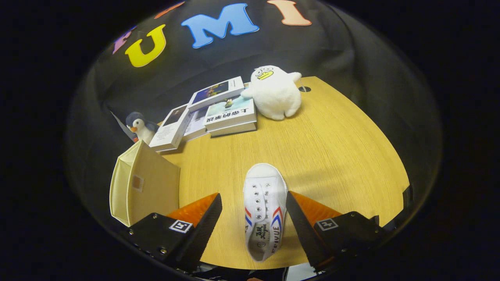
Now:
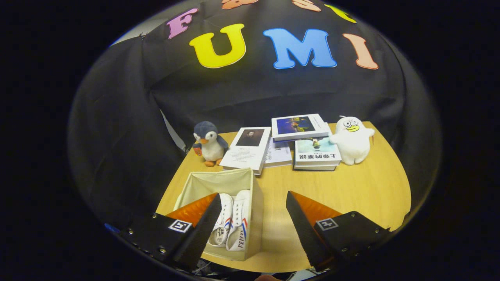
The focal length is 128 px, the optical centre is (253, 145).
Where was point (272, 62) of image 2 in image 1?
[191, 44]
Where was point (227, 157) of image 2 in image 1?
[153, 139]
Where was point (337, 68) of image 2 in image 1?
[261, 31]
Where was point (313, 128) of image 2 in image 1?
[227, 89]
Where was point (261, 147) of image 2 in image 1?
[179, 121]
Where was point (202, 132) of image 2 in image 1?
[130, 122]
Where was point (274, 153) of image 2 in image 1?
[194, 125]
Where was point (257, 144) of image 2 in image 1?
[177, 120]
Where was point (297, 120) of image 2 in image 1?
[215, 87]
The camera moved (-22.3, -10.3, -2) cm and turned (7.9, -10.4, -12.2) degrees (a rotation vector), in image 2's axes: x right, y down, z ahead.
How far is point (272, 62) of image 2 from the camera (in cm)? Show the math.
Same point in image 1: (191, 44)
Lens distortion: too large to triangulate
Depth: about 54.7 cm
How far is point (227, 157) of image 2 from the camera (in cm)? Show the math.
Same point in image 1: (153, 139)
Lens distortion: too large to triangulate
Depth: about 52.3 cm
